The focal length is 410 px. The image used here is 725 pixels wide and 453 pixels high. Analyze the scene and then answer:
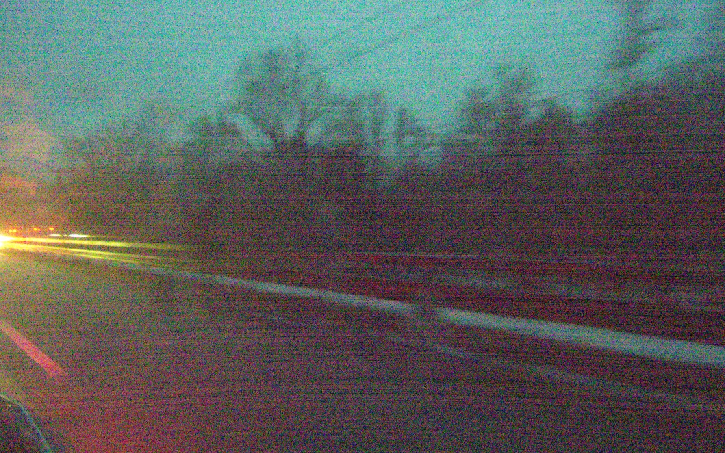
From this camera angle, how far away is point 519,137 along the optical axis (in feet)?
113

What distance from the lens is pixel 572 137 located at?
42026 millimetres

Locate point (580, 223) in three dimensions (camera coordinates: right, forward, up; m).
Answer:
(9.52, 17.80, 0.13)

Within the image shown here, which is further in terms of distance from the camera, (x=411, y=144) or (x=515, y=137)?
(x=411, y=144)

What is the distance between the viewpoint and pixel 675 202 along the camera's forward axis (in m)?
24.8

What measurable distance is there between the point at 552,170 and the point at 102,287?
40.1m

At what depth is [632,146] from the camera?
27746 millimetres

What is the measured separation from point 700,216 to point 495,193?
12.3 meters

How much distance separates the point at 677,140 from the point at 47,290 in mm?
37936

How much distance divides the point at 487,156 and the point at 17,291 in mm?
33546

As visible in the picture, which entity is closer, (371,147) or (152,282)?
(152,282)

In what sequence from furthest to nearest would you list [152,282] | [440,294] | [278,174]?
[278,174] > [440,294] > [152,282]

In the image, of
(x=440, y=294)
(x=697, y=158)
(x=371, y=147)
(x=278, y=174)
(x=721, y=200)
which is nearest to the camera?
(x=440, y=294)

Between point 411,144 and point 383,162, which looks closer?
point 383,162

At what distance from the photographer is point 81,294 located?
9780 millimetres

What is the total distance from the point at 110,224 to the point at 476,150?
6163 centimetres

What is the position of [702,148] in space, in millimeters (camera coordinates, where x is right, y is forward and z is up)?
(24619, 29715, 5532)

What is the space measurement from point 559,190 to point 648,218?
662 centimetres

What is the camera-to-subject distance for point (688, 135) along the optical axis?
1148 inches

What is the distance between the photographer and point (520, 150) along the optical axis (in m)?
35.4

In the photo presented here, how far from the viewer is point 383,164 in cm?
4447

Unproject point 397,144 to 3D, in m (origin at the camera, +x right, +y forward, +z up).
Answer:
(4.25, 48.89, 9.66)

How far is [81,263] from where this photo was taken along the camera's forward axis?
18.3 metres
